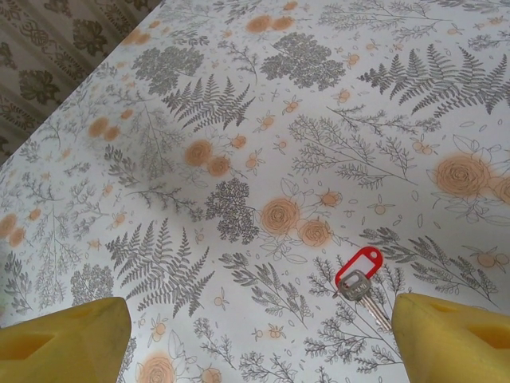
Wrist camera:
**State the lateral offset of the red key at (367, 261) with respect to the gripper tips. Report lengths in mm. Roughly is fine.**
98 mm right, more or less.

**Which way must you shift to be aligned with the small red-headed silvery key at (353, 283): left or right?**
Looks like right.

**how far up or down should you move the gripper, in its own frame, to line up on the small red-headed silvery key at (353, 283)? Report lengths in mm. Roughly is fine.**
Move 115 mm down.

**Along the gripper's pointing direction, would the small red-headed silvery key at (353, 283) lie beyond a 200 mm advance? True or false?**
false

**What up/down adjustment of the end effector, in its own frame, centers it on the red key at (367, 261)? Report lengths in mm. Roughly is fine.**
Shift 100 mm down.

